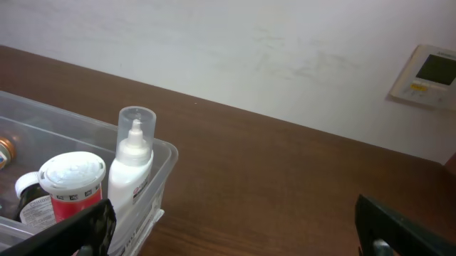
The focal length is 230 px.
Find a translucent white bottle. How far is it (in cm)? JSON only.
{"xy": [130, 178], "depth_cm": 18.7}
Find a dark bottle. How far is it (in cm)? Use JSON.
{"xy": [35, 212], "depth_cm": 21.4}
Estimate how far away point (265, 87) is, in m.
0.59
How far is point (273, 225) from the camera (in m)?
0.31
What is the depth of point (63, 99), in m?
0.46
